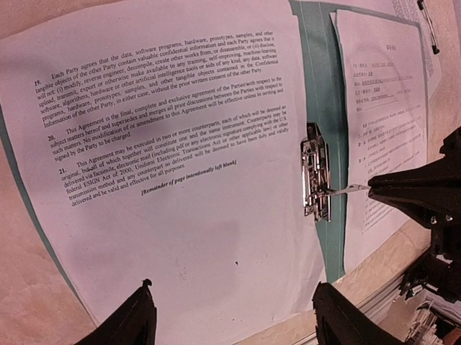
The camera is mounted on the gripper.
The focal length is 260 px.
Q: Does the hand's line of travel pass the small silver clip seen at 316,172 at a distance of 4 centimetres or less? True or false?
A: false
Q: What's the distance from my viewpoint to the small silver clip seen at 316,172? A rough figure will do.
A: 21 centimetres
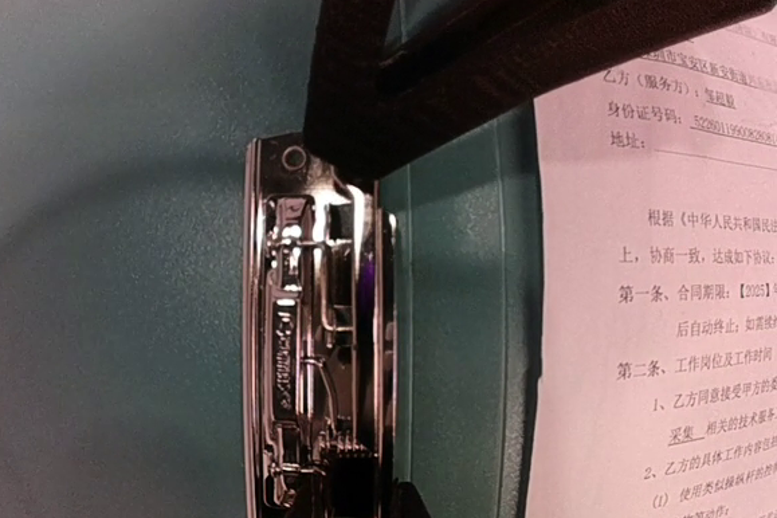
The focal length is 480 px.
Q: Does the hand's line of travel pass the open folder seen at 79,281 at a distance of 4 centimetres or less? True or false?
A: false
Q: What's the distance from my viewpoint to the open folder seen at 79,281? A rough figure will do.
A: 10 centimetres
